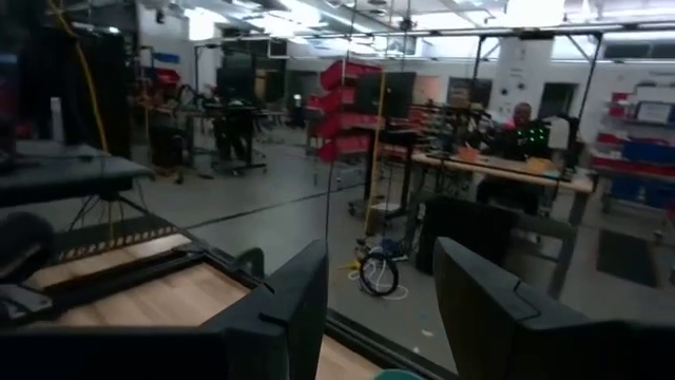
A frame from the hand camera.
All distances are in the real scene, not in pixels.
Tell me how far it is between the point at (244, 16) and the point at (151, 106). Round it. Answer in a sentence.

The straight-line distance between the point at (244, 16) and the point at (151, 106) is 1.89m.

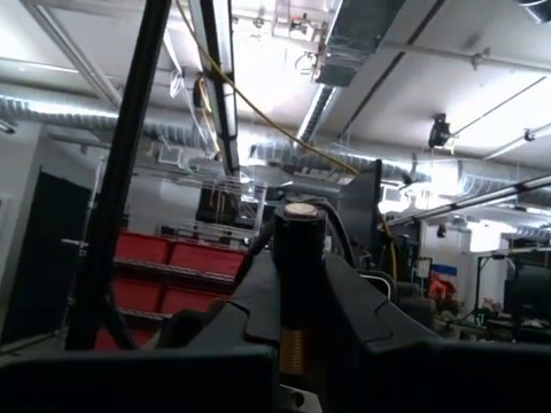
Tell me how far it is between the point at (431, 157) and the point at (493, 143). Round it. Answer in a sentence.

The straight-line distance between the point at (431, 157) and the point at (493, 143) is 0.66m.

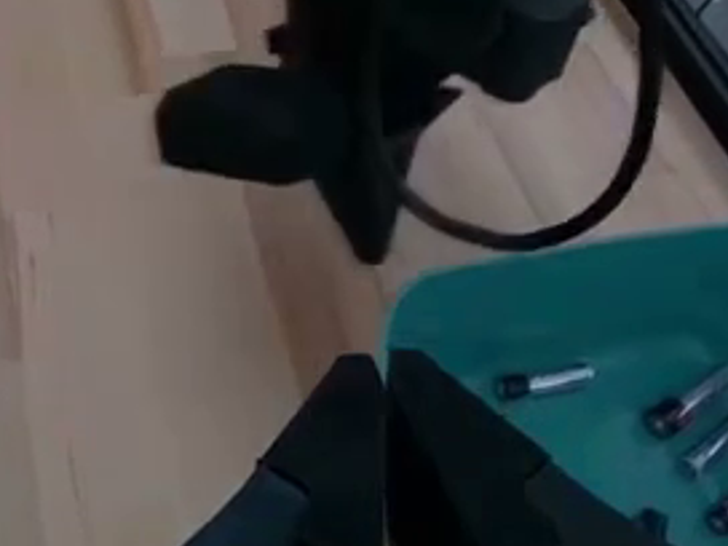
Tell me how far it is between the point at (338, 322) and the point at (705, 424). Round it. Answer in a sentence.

The straight-line distance between the point at (338, 322) and the point at (705, 424) is 0.17m.

